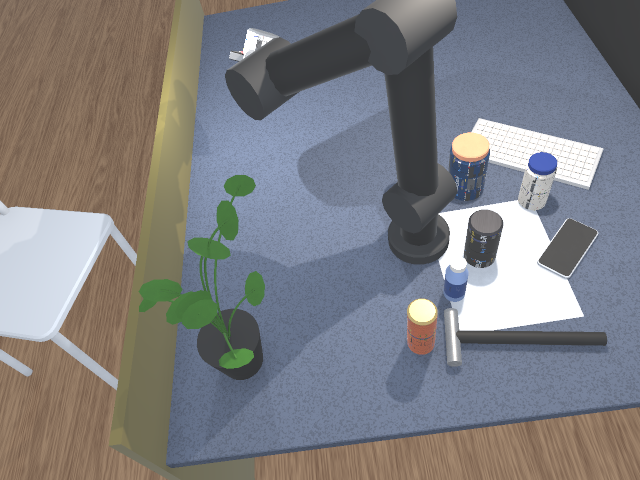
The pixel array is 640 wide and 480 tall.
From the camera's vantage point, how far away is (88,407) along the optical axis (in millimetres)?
1770

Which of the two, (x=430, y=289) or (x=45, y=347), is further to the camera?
(x=45, y=347)

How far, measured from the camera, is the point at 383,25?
0.713m

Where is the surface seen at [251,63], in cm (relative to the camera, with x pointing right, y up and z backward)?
(-11.6, 29.9, -87.7)

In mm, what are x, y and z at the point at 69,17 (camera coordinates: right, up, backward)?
(-1641, 1457, -3393)

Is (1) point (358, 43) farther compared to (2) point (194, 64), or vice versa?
(2) point (194, 64)

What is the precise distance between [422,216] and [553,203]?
38.1 centimetres

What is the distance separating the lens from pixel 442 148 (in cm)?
131.1

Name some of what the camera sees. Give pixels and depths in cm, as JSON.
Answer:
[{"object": "can", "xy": [421, 326], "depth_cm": 90.0}, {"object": "phone", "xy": [567, 248], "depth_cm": 108.3}]

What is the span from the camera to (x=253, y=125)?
1.465 meters

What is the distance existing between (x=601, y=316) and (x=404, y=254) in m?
0.394

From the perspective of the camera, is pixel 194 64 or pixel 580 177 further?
pixel 194 64

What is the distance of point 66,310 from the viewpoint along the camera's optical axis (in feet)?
4.821

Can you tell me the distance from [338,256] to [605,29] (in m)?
0.972

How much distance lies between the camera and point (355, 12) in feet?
5.667

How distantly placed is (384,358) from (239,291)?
1.158 feet

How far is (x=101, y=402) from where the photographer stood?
177.4 centimetres

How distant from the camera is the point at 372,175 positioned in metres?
1.291
